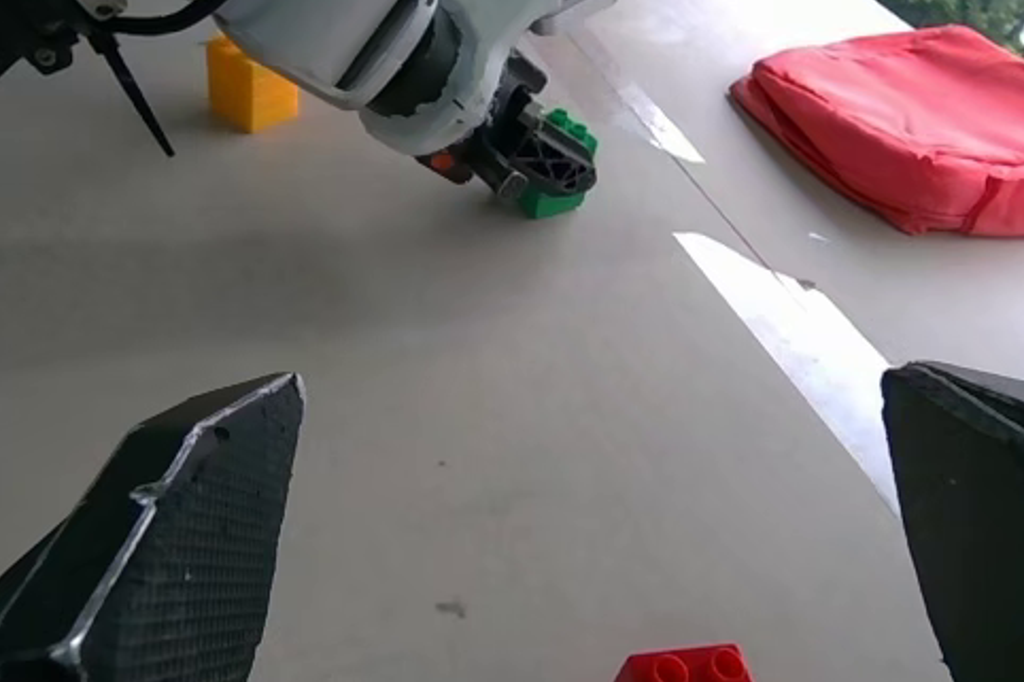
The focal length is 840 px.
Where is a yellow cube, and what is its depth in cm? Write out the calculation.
Location: (249, 96)
Edge pixels: (206, 65), (283, 118)
Apparent span = sqrt((283 - 206)^2 + (118 - 65)^2) = 93 px
Actual span ≈ 4.3 cm
Depth = focal length * actual span / apparent span = 840 * 4.3 / 93 = 38.8 cm
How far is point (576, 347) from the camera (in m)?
0.348
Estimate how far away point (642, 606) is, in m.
0.259
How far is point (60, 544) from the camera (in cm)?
6.4
